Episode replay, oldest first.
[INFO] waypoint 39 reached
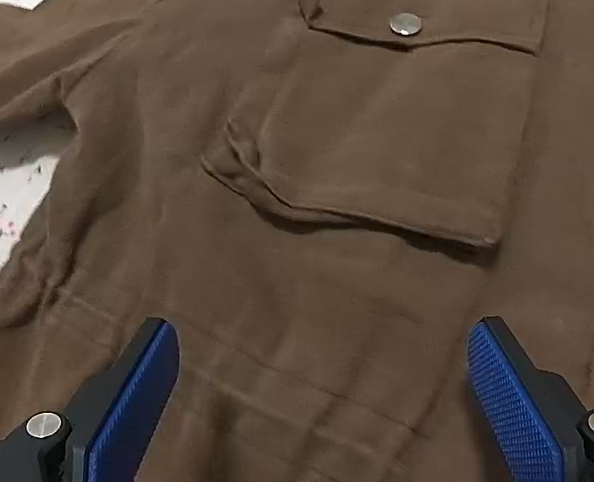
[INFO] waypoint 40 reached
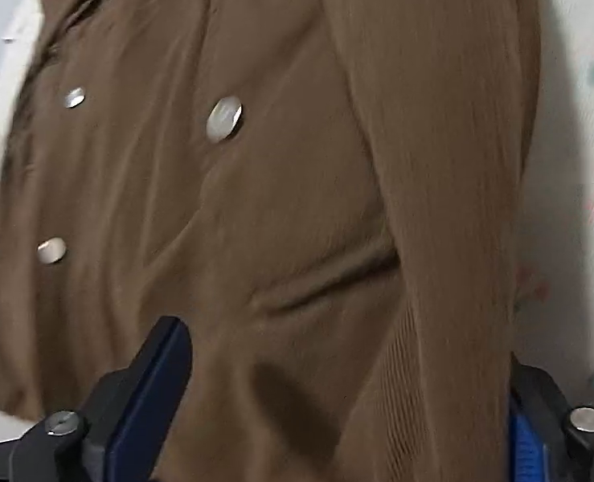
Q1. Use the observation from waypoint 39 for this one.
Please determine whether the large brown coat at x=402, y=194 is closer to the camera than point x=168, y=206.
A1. Yes

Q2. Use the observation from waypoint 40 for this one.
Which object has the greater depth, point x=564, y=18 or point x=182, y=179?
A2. Point x=182, y=179 lies farther out.

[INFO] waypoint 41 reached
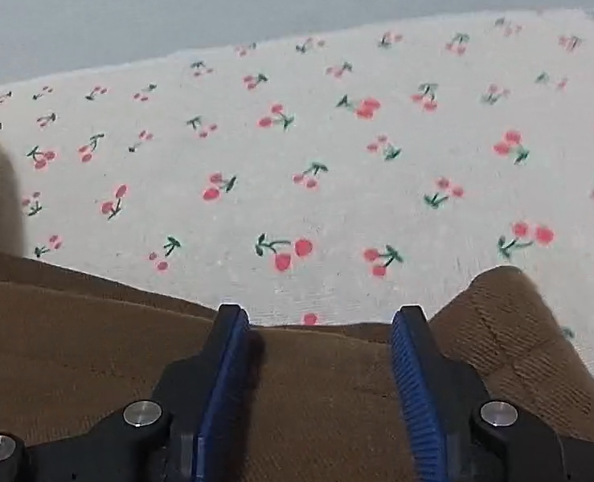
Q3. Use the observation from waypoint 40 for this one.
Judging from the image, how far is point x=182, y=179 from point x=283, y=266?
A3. I'd say 6.5 centimeters.

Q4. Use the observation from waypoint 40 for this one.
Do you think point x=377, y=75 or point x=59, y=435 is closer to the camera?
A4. Pretty sure it's point x=59, y=435.

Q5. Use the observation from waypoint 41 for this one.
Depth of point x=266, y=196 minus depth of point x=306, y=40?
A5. Just about -5.4 centimeters.

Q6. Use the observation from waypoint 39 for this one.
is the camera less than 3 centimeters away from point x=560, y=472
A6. No

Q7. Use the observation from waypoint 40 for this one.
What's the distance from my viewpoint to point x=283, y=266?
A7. It's roughly 13.7 centimeters from the lens.

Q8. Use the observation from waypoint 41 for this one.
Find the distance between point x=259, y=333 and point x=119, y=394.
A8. It comes to 4.1 centimeters.

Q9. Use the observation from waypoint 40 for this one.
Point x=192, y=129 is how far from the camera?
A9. The camera is 18.2 centimeters from point x=192, y=129.

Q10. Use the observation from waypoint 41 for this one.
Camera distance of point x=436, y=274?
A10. It's 15.3 centimeters away.

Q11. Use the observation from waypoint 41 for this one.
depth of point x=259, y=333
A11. About 13.0 centimeters from the camera.

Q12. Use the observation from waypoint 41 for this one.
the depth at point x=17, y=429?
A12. It's about 10.9 centimeters away.

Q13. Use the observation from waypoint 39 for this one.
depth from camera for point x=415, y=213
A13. Depth: 15.3 centimeters.

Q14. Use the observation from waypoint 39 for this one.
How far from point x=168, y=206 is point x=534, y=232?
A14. 13.3 centimeters

